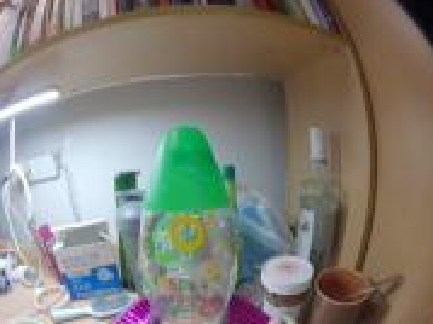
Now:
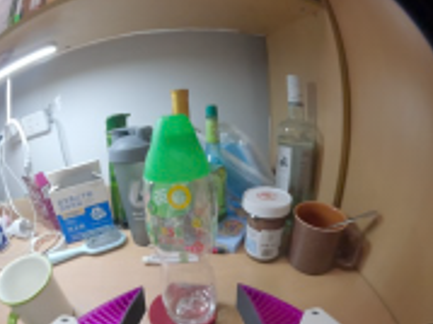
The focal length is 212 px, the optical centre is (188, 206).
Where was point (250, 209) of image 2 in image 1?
[269, 285]
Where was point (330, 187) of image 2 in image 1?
[352, 250]
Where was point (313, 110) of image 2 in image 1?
[336, 164]
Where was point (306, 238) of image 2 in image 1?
[325, 311]
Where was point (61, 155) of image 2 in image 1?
[71, 208]
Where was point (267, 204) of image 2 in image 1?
[287, 279]
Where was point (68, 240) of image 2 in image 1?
[73, 298]
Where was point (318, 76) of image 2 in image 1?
[341, 125]
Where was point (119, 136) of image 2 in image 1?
[128, 200]
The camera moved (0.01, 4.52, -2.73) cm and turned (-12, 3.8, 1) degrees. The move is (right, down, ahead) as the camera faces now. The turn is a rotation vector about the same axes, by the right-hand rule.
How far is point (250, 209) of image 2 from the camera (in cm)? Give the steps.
In image 1: (269, 285)
Lens distortion: too large to triangulate
Depth by eye ≈ 31.2 cm
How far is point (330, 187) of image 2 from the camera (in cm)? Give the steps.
In image 1: (352, 250)
Lens distortion: too large to triangulate
Depth by eye ≈ 32.7 cm
